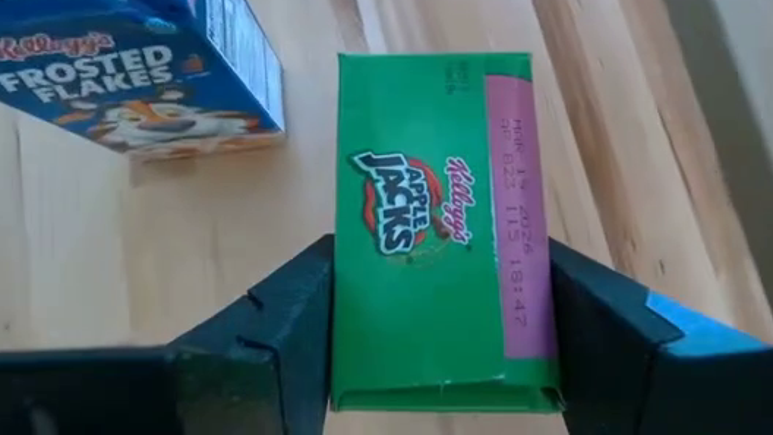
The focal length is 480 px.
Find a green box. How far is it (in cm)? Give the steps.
Location: (442, 295)
Endpoints: (337, 232), (545, 232)
Size in pixels = 545 - 337 = 208 px
Real size ~ 3.9 cm
Distance from the camera = focal length * real size / size in pixels = 480 * 3.9 / 208 = 9.0 cm
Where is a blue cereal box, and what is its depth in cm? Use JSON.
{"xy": [88, 22], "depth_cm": 11.6}
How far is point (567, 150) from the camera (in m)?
0.23
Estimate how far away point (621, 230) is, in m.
0.22
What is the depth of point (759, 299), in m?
0.21
